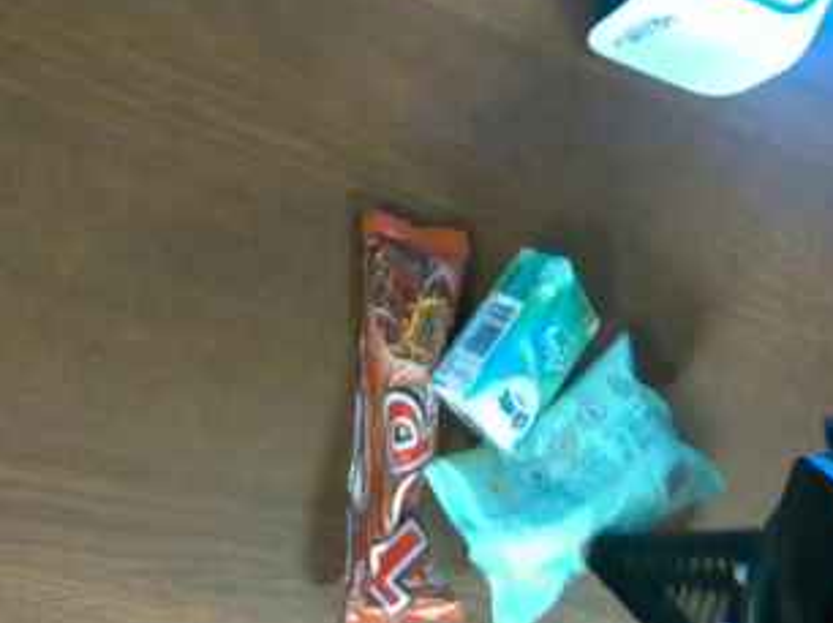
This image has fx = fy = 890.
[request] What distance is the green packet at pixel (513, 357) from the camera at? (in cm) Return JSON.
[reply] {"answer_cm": 37.6}
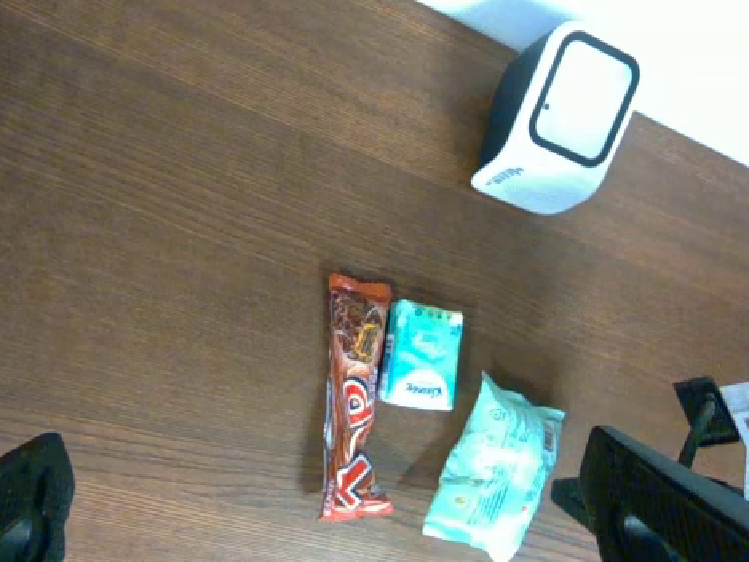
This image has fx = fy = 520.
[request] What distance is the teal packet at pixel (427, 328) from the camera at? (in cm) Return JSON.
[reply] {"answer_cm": 38.1}
